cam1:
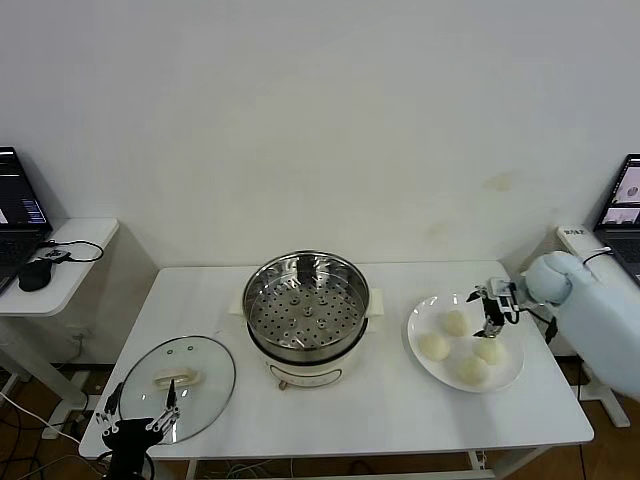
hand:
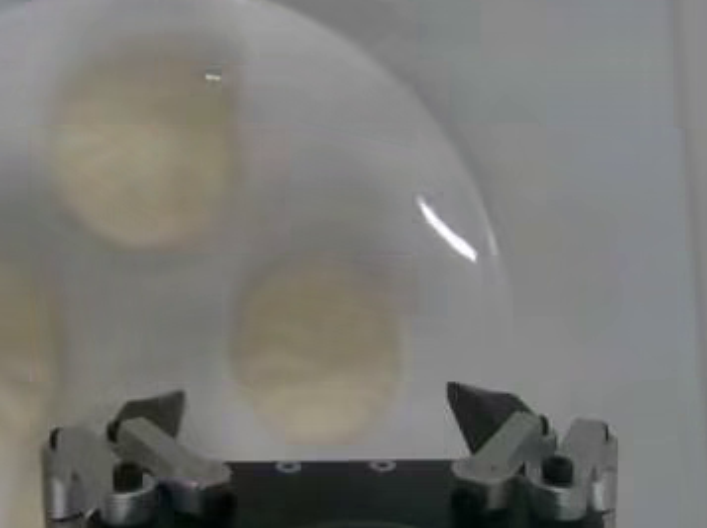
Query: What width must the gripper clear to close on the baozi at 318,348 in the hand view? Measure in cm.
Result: 8.5 cm
